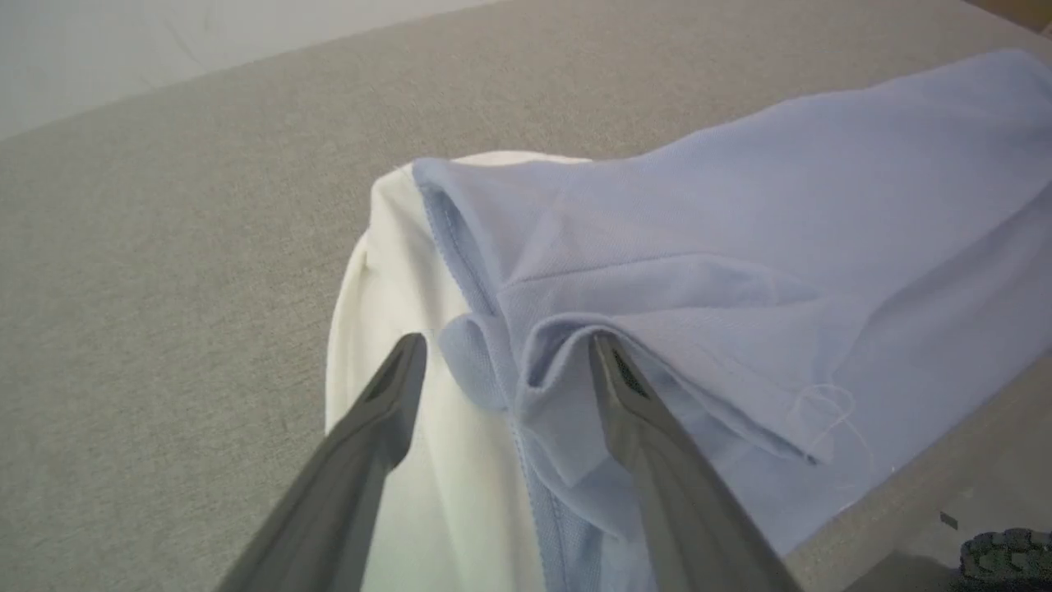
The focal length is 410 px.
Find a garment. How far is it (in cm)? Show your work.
Pixel: (761, 247)
Endpoints: (729, 123), (805, 530)
Size in pixels = √((805 − 729)² + (530 − 123)²) = 414 px
Physical size ≈ 19.2 cm
Depth = focal length × physical size / size in pixels = 410 × 19.2 / 414 = 19.0 cm
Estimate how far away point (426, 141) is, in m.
0.24
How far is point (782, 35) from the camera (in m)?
0.29
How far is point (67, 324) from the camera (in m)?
0.18
